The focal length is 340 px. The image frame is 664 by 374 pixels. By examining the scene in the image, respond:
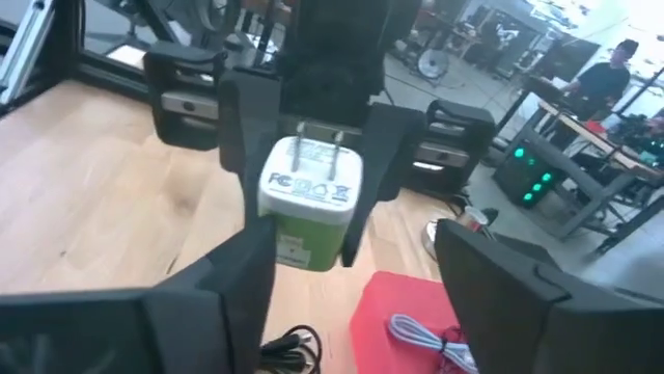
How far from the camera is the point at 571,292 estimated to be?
6.5 cm

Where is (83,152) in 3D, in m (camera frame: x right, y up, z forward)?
(-0.294, 0.042, 0.395)

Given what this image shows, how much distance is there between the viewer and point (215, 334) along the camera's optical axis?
6.3 cm

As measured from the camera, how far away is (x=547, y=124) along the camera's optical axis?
12.324ft

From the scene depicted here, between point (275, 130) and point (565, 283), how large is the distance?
0.402 feet

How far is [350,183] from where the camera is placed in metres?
0.12

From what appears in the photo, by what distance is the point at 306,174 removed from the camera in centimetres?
11.5

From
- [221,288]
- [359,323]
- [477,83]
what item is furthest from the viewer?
[477,83]

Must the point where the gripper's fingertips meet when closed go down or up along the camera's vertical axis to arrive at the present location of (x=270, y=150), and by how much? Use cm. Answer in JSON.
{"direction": "up", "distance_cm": 3.5}

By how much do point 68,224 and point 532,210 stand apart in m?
3.93

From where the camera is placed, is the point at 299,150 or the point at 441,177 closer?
the point at 299,150

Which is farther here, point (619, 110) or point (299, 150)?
point (619, 110)

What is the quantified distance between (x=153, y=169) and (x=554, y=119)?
427.6cm

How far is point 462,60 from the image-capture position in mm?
4697

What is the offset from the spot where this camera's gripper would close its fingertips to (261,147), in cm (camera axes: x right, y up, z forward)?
(-4.2, 3.6, 3.8)

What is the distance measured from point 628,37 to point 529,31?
3.242ft

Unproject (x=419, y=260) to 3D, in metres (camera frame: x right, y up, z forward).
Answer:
(0.128, -0.108, 0.506)

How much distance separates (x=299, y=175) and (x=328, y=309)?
28.8 cm

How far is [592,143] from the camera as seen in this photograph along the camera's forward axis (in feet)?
10.95

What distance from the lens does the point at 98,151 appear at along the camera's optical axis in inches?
15.97

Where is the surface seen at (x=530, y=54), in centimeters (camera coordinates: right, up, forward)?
(246.4, 166.5, 420.8)

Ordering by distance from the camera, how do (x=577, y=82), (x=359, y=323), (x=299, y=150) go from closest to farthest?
(x=299, y=150) → (x=359, y=323) → (x=577, y=82)

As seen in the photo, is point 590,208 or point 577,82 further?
point 577,82

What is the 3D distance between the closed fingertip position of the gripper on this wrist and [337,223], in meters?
0.01

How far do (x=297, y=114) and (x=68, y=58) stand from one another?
19.17 inches

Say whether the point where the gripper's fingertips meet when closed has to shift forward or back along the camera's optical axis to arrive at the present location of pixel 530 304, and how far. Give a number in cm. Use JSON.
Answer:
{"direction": "back", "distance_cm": 4.2}

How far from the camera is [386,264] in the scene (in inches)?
18.35
